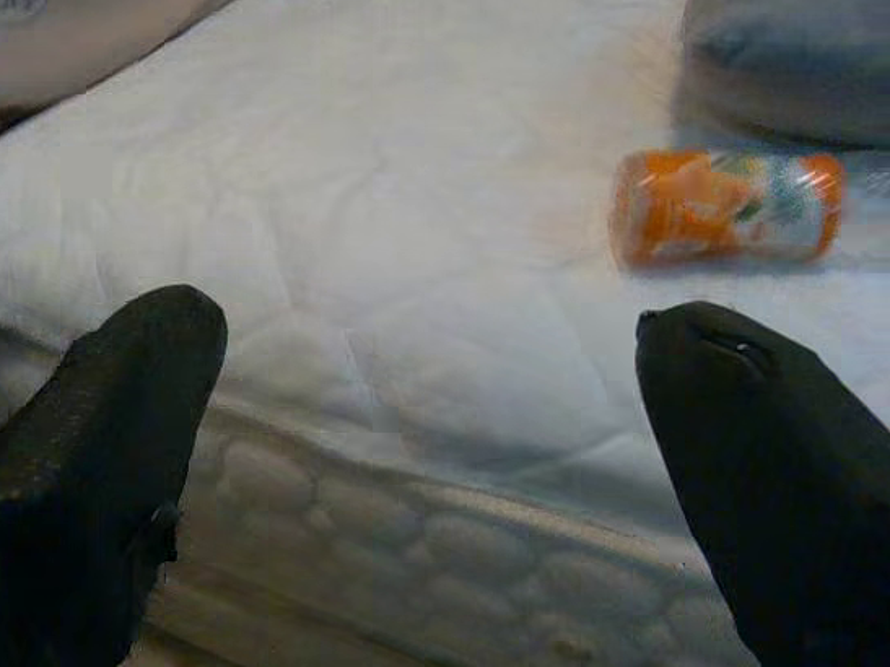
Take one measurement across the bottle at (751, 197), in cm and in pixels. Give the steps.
Actual size ≈ 5.2 cm
Opposite edges: (751, 153), (751, 254)
Apparent size = 254 - 153 = 101 px
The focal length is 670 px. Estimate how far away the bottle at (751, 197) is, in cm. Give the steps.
Distance = focal length × actual size / apparent size = 670 × 5.2 / 101 = 34.5 cm
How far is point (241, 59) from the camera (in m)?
0.631
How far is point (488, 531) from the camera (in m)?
0.362
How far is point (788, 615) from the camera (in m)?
0.070
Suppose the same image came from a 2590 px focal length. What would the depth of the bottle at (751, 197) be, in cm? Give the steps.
Distance = focal length × actual size / apparent size = 2590 × 5.2 / 101 = 133.3 cm
